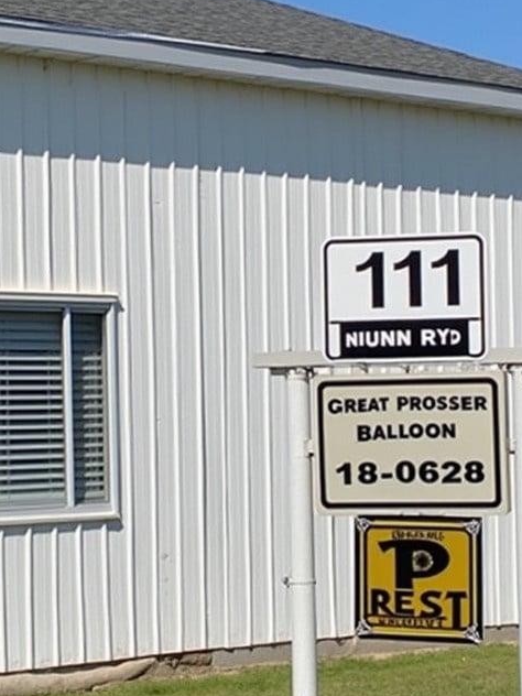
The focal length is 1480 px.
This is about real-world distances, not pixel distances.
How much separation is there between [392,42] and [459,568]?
8.08 metres

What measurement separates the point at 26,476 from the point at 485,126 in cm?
471

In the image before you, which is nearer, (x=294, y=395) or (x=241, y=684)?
(x=294, y=395)

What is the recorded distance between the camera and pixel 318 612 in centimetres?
1075

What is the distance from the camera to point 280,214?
1074 cm

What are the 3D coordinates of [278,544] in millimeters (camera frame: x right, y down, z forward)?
(122, 1404, 10595)

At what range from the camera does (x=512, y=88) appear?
38.2 ft

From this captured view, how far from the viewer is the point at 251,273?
417 inches

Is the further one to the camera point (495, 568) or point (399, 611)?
point (495, 568)

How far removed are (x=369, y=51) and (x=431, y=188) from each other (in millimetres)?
1287

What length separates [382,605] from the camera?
231 inches

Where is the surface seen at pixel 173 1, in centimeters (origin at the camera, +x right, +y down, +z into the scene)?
(-71, -279, 1194)

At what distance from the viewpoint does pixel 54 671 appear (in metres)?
9.68

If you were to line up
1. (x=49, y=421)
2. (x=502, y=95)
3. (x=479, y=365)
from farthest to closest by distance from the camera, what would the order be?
(x=502, y=95)
(x=49, y=421)
(x=479, y=365)

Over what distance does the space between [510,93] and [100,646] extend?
531 centimetres

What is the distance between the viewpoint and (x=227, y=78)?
34.3 feet

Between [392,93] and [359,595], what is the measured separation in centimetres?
584

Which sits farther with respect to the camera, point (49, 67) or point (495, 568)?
point (495, 568)

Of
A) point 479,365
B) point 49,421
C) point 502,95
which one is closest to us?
point 479,365

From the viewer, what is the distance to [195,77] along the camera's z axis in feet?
33.9

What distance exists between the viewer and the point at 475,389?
5.67m

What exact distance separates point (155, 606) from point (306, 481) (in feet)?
15.0

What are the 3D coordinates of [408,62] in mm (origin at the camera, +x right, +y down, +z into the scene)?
(1167, -2269, 11738)
